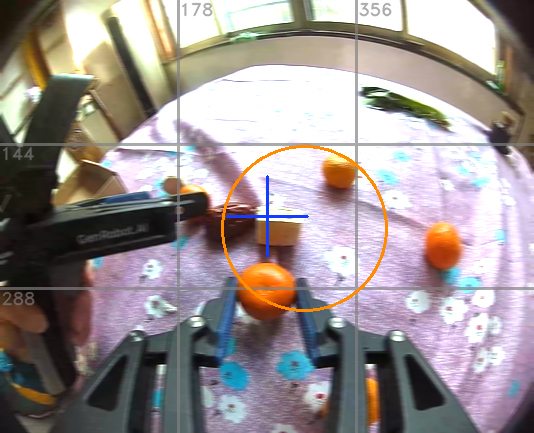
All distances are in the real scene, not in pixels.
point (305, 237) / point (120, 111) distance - 90 inches
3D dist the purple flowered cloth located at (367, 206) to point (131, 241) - 7 inches
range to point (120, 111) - 56 inches
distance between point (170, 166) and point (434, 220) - 13 inches
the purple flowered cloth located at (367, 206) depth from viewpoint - 6 inches
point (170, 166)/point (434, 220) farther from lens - point (170, 166)
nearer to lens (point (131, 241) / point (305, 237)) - point (131, 241)
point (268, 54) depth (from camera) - 37 inches
